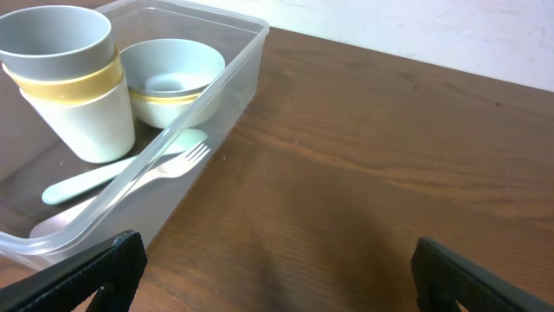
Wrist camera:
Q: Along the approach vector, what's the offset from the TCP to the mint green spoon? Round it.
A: Around 14 centimetres
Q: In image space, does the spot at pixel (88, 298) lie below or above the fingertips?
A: Below
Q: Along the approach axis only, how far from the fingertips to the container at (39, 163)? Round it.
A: Around 18 centimetres
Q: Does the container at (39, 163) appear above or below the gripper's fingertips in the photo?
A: Above
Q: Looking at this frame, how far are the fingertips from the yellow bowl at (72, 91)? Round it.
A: Around 20 centimetres
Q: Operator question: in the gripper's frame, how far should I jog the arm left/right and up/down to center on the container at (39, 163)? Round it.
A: 24 centimetres left, 5 centimetres down
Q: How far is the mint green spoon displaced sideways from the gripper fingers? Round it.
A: 19 centimetres left
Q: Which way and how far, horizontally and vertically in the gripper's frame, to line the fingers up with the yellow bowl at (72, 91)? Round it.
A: 15 centimetres left, 3 centimetres up
